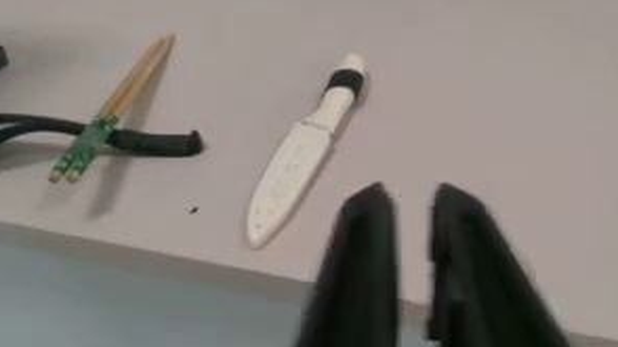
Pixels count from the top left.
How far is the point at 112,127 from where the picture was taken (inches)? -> 17.0 in
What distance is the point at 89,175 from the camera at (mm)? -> 419 mm
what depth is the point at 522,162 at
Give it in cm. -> 40.9 cm
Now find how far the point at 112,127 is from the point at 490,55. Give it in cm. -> 28.6 cm
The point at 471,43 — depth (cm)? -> 54.8 cm
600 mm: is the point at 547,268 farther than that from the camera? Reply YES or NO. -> NO
